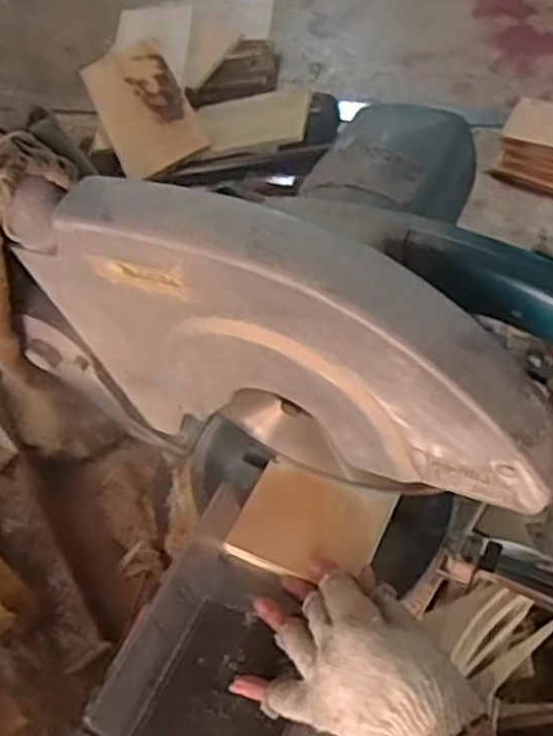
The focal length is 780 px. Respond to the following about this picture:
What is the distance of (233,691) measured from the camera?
1.838 feet

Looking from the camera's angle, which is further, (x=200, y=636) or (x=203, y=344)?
(x=200, y=636)

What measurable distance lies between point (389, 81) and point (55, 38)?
0.499 m

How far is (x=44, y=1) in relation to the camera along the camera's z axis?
119.6cm

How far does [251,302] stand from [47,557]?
345 mm

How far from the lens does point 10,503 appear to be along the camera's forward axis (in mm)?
680

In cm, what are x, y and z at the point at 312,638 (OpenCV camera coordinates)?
(2.5, 18.3, 53.9)

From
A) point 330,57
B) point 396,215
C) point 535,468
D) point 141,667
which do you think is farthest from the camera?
point 330,57

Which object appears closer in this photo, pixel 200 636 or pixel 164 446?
pixel 200 636

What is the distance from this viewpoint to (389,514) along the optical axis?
0.597 meters

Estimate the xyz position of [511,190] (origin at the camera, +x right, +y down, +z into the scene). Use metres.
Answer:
(0.261, -0.197, 0.851)

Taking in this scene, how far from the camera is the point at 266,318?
1.399ft

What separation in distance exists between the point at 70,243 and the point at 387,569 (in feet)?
1.090

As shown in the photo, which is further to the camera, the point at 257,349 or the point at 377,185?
the point at 377,185

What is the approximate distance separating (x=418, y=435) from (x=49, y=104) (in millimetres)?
844

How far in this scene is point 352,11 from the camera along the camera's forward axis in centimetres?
108.3

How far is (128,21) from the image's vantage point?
40.09 inches

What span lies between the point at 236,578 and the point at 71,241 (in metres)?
0.289

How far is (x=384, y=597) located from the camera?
551 millimetres

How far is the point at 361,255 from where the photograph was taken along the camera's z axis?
15.71 inches

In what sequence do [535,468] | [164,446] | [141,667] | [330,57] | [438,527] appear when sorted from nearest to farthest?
[535,468]
[141,667]
[438,527]
[164,446]
[330,57]

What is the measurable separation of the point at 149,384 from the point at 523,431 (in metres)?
0.270

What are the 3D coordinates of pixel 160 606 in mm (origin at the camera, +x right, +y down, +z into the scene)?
(-79, 163, 553)
